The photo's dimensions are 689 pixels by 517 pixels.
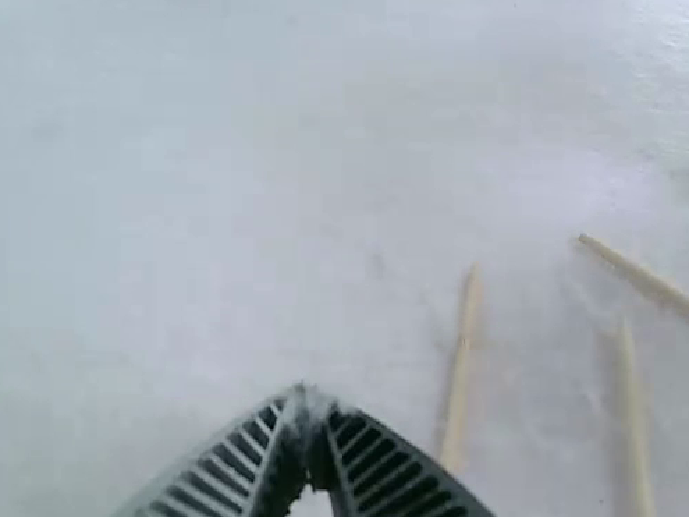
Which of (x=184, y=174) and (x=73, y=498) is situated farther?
(x=184, y=174)

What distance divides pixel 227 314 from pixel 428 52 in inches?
5.84

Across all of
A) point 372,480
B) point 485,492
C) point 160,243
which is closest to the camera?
point 372,480

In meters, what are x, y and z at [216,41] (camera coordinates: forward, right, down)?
(0.307, -0.062, -0.104)

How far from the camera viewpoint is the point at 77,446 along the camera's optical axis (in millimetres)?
199

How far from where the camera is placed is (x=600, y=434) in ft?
0.60

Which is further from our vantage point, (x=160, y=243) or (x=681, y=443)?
(x=160, y=243)

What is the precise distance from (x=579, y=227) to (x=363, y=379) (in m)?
0.09

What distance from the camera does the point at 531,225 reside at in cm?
22.5

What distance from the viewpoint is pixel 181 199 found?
25.1cm

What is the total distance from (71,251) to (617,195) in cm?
20.3

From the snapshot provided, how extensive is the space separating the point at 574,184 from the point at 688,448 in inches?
3.79

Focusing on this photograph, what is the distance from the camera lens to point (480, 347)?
201mm

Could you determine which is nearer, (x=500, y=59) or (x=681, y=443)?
(x=681, y=443)

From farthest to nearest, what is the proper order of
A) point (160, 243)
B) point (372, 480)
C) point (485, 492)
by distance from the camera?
point (160, 243)
point (485, 492)
point (372, 480)

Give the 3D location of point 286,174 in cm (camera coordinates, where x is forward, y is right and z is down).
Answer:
(25.2, -2.3, -3.3)

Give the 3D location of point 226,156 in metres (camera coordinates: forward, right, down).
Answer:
(0.261, -0.049, -0.042)

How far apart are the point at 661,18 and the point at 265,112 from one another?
0.18 meters

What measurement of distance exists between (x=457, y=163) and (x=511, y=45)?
2.88 inches

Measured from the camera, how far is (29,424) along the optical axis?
20.6cm

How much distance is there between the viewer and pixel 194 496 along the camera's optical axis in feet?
0.32

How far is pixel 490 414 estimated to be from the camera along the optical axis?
0.19 m

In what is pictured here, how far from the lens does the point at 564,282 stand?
21.1cm
